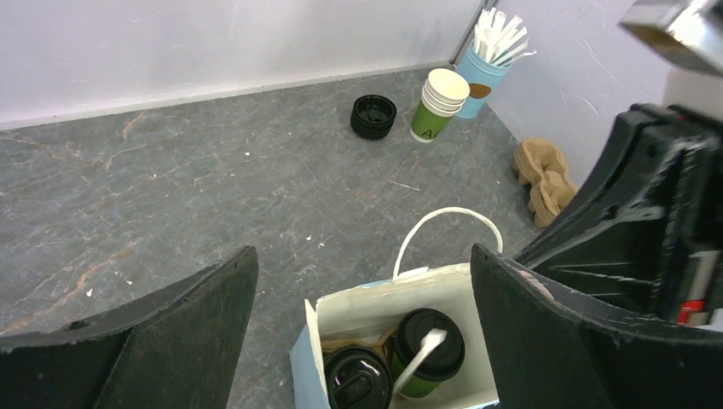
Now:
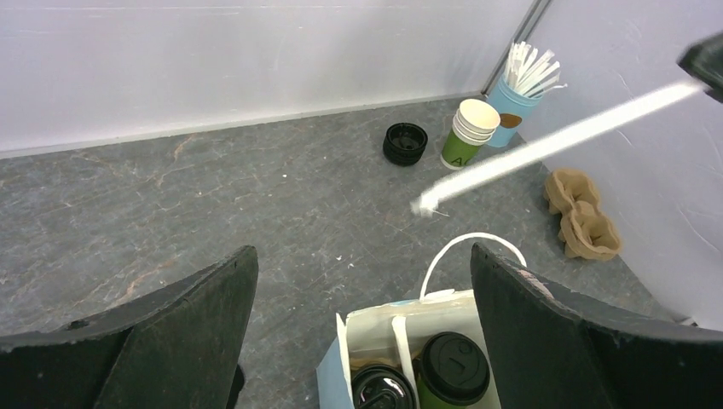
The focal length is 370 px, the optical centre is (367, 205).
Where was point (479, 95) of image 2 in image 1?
[448, 65]
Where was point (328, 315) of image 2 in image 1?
[300, 297]
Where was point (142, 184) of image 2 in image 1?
[88, 167]
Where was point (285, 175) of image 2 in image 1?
[247, 153]
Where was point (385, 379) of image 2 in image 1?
[360, 361]
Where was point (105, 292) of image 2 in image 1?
[51, 288]
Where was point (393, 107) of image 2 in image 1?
[360, 79]
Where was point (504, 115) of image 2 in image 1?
[473, 85]
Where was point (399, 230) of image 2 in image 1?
[370, 206]
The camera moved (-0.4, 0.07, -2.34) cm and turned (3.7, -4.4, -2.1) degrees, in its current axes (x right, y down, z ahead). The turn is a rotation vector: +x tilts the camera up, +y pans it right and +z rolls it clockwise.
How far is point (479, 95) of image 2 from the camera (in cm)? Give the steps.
In image 1: (448, 65)
Lens distortion: small
Corrected for the turn = (448, 65) rotated by (-3.7, 4.4, 2.1) degrees = (481, 93)
Disparity in x = 481 - 479 = 2 px, too small to triangulate
Depth by eye: about 105.1 cm
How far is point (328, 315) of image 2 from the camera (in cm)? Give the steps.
In image 1: (300, 297)
Lens distortion: small
Corrected for the turn = (300, 297) rotated by (-3.7, 4.4, 2.1) degrees = (324, 320)
Disparity in y = 320 - 315 = 5 px, too small to triangulate
Depth by eye: about 59.1 cm
